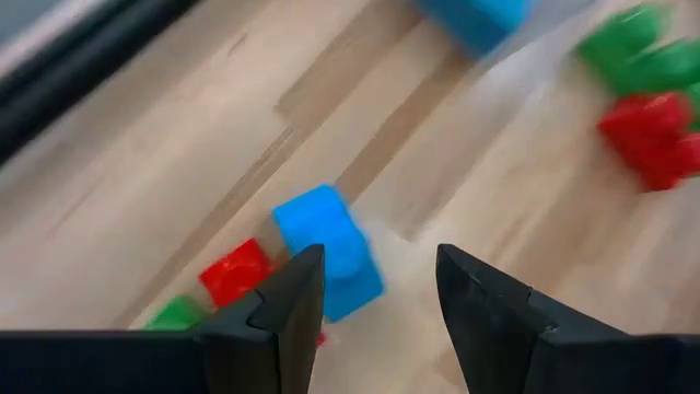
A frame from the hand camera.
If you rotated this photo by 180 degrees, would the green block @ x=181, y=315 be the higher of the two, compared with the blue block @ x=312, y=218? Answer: Yes.
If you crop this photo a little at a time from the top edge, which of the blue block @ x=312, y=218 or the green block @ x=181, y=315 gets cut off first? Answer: The blue block.
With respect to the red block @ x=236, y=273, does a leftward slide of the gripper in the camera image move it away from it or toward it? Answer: Toward it.
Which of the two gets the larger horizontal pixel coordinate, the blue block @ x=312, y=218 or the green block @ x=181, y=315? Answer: The blue block.
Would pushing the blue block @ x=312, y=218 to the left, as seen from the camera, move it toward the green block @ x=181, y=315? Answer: Yes.
